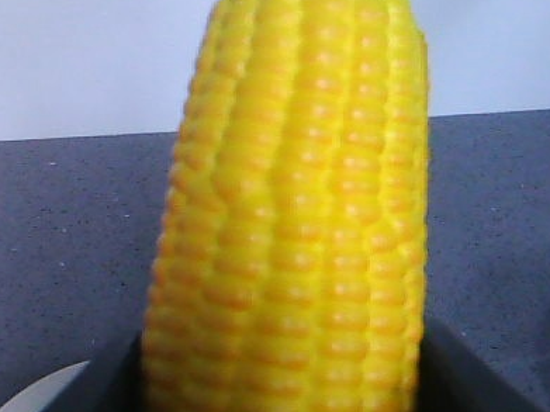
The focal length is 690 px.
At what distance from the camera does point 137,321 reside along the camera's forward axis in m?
0.520

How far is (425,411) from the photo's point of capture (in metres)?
0.102

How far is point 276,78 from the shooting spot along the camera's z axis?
102 mm

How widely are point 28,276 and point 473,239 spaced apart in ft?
1.229

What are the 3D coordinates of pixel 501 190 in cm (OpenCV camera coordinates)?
(21.7, -1.5, 66.9)

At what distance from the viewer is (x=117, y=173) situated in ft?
2.044

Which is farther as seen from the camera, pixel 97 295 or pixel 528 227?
pixel 528 227

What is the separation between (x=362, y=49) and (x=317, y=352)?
0.045 metres

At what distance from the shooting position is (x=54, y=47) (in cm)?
57.9

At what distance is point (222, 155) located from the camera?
0.333 feet

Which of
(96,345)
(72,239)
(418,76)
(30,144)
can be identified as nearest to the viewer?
(418,76)

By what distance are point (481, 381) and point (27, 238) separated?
0.519 m

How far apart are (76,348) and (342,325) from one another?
0.438 m

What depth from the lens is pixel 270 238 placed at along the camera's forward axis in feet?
0.319

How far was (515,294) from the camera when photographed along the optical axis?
0.580m

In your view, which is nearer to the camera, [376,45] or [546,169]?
[376,45]

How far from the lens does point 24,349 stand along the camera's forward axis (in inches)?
19.46

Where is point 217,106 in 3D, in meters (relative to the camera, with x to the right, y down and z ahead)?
(-0.009, -0.015, 0.104)

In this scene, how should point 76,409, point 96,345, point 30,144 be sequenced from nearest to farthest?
point 76,409 → point 96,345 → point 30,144

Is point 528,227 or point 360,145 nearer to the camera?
point 360,145

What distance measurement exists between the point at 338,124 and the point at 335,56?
0.034 feet

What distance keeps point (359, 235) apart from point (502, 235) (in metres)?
0.561

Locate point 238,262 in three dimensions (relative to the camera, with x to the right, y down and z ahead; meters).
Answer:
(-0.005, 0.008, 0.098)
